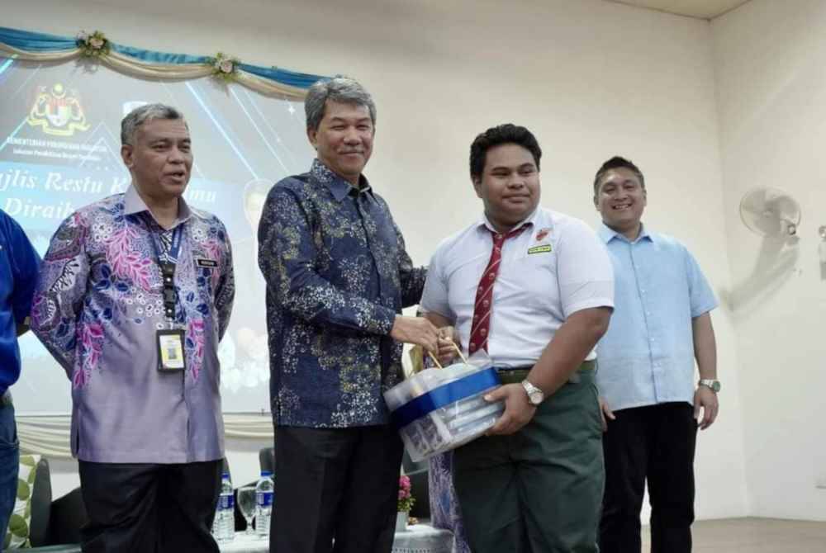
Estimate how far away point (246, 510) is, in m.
3.957
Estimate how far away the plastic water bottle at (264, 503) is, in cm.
371.7
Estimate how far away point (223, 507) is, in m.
3.549
